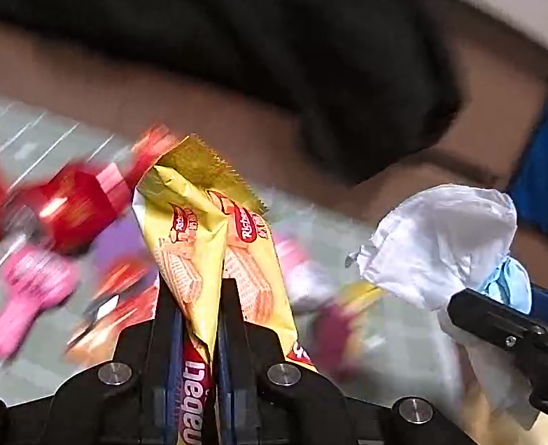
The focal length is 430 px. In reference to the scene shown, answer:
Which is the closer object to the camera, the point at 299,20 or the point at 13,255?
the point at 13,255

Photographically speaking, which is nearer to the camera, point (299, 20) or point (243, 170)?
point (299, 20)

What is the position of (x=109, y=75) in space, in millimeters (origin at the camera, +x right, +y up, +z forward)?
(-179, 162, 431)

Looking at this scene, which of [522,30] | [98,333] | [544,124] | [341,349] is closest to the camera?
[98,333]

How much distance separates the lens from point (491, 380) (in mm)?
189

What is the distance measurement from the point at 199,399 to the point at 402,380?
294 mm

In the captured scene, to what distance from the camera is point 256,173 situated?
1.585ft

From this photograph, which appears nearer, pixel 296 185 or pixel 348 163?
pixel 348 163

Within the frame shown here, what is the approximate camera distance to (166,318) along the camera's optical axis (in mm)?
94

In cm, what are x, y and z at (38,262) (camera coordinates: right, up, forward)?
(-16.5, -3.2, 27.3)

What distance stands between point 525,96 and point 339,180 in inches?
9.34

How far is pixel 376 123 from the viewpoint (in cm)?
40.3

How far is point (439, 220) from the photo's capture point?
0.653 ft

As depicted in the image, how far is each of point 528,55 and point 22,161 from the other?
0.55m

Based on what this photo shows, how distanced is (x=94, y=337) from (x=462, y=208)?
0.23 meters

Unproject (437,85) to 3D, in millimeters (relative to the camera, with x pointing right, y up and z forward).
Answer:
(165, 128, 387)

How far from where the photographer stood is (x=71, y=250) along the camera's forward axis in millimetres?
314

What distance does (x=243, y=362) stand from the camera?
0.08m

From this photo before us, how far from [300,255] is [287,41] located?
0.20 metres

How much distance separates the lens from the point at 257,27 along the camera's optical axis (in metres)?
0.38

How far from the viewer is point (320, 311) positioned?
0.33 metres

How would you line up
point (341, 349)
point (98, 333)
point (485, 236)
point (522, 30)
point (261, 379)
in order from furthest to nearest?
point (522, 30) → point (341, 349) → point (98, 333) → point (485, 236) → point (261, 379)

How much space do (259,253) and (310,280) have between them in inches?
8.66
